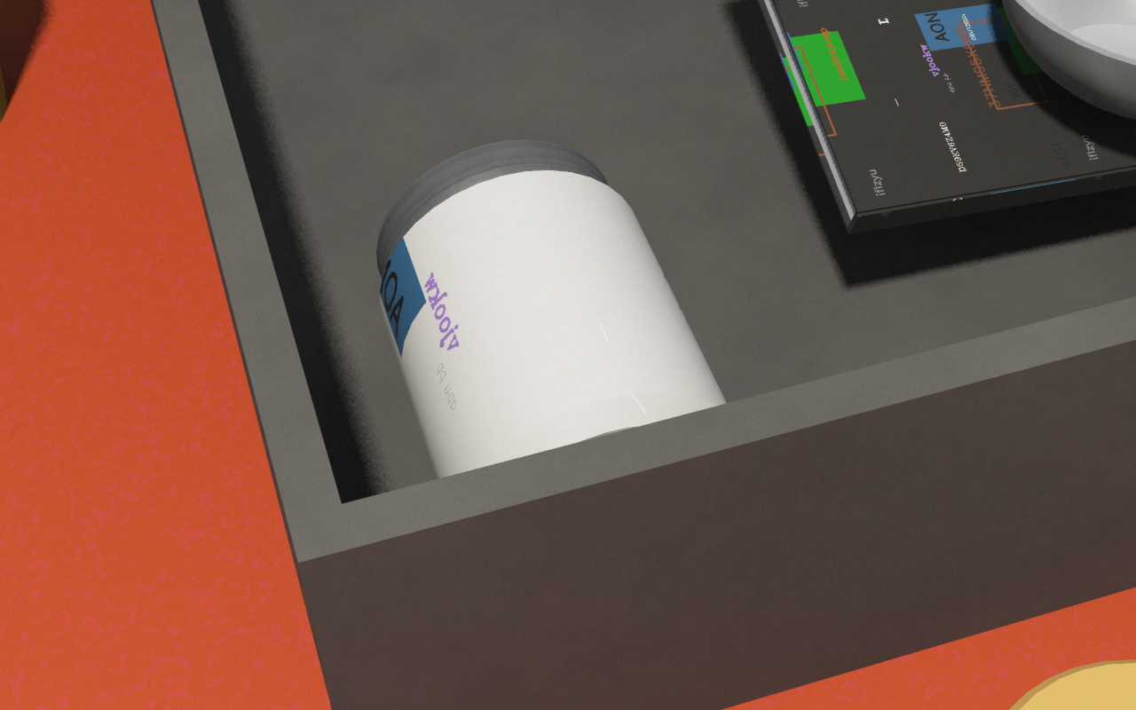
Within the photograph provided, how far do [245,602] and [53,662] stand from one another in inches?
2.21

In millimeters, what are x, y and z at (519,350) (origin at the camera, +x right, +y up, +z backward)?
(-13, 1, -463)

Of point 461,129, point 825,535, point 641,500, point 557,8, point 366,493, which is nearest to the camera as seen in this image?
point 641,500

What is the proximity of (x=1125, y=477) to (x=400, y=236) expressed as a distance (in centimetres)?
21.5

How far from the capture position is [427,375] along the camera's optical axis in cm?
48.5

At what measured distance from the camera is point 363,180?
624mm

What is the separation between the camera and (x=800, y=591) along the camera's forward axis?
0.451m

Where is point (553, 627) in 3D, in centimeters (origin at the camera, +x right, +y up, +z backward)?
(-0.4, -6.7, -42.7)

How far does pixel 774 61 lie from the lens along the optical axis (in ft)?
2.173

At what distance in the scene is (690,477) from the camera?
1.305 ft

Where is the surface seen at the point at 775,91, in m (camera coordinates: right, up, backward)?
(0.077, 0.098, -0.651)

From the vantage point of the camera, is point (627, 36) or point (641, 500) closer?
point (641, 500)

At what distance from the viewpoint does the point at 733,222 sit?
1.989 feet

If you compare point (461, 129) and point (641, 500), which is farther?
point (461, 129)

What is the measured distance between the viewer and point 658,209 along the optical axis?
61.1 centimetres

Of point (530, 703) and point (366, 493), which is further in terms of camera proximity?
point (366, 493)

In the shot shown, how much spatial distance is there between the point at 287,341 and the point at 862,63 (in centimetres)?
22.4

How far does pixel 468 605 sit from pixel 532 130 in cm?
27.1

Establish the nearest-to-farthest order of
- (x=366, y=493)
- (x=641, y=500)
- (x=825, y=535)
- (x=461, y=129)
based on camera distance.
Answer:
1. (x=641, y=500)
2. (x=825, y=535)
3. (x=366, y=493)
4. (x=461, y=129)

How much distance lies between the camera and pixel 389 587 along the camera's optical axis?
0.393 meters

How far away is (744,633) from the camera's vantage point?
45.8cm

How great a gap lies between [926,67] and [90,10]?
0.339 metres

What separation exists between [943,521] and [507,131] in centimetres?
25.7
